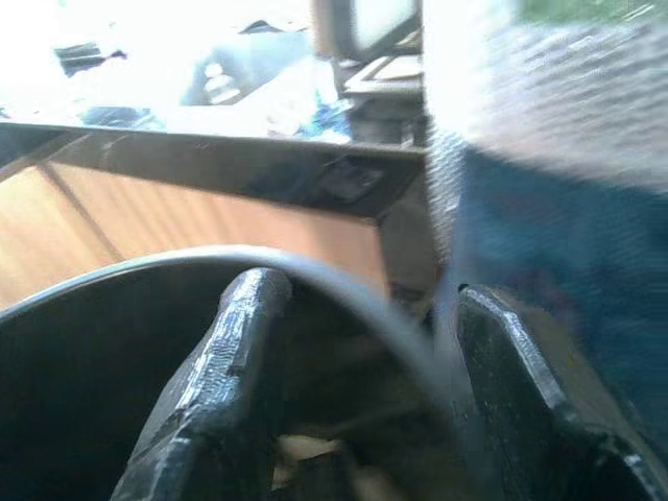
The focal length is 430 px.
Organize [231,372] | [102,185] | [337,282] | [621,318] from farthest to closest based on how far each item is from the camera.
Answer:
[102,185] → [621,318] → [337,282] → [231,372]

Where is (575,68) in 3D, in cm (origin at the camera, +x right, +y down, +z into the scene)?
(9.0, -6.9, 15.9)

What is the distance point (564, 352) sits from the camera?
2.69 inches

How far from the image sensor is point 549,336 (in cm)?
7.2

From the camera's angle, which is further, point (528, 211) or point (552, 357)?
point (528, 211)

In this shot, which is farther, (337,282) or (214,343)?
(337,282)

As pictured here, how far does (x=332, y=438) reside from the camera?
219 millimetres

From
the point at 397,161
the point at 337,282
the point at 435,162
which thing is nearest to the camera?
the point at 337,282

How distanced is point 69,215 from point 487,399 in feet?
3.619

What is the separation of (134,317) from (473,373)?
0.179 metres

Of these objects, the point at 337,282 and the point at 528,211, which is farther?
the point at 528,211

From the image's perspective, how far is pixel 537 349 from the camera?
68mm

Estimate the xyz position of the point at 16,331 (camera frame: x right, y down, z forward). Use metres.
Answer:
(-0.155, 0.039, 0.201)

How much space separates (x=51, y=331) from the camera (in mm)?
207

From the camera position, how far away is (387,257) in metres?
0.478

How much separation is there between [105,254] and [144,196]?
0.289 meters

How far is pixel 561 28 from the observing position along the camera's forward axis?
0.154 metres

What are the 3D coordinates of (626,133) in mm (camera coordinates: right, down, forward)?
(111, -45, 163)

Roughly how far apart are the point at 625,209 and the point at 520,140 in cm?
5.5

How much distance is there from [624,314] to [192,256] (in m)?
0.216

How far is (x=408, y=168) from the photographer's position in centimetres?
39.9

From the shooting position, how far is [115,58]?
41.05 inches

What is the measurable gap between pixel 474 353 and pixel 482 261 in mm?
198
